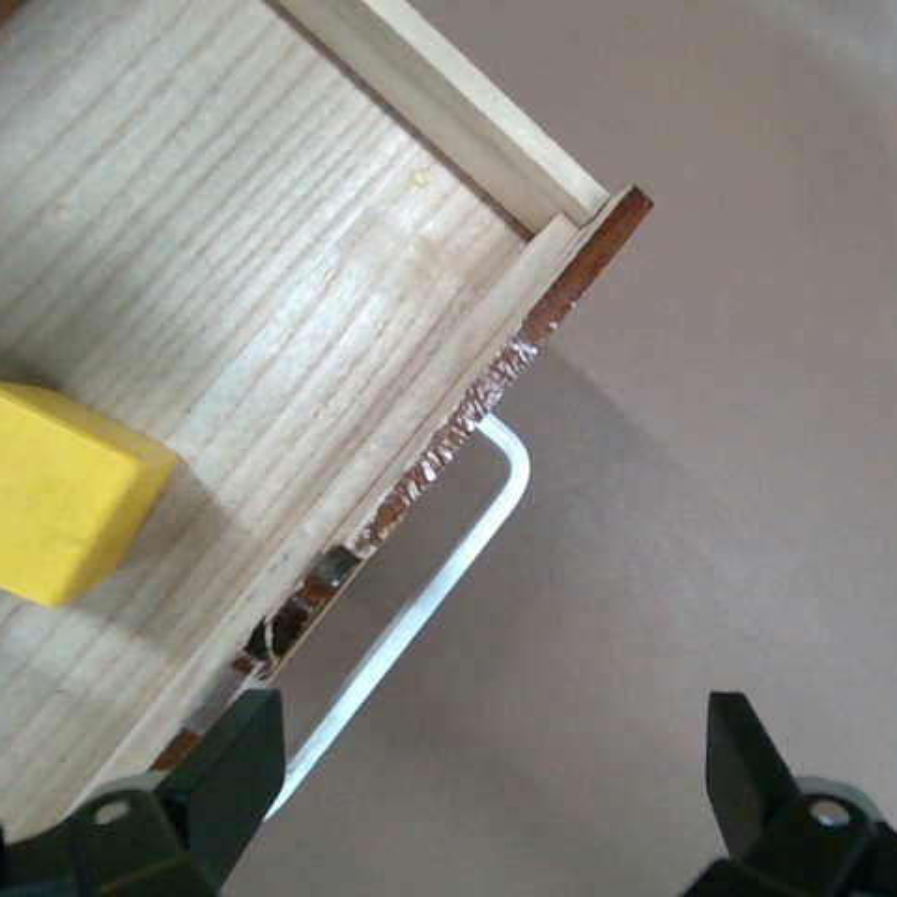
Question: Please give the three-axis offset from the jaws to the block at pixel (40, 490). Roughly is fine.
Answer: Left 13 centimetres, up 5 centimetres, forward 4 centimetres.

Question: Along the gripper's pointing direction, how far is the fingertip plane from the drawer at pixel (217, 243)? Roughly is fine.
Answer: 10 centimetres.

Question: Which side of the fingers is the drawer at pixel (217, 243) on, and how far over? Roughly is fine.
Answer: Left 10 centimetres.

Question: in gripper-cam coordinates, is the drawer at pixel (217, 243) an up move or a down move?
Answer: Up.

